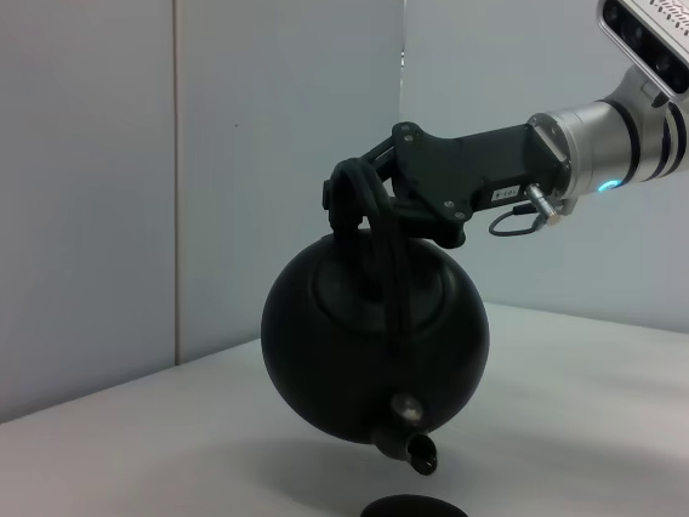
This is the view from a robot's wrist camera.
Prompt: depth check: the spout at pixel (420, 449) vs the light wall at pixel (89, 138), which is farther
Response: The light wall.

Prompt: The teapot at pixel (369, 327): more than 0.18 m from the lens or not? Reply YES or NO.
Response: YES.

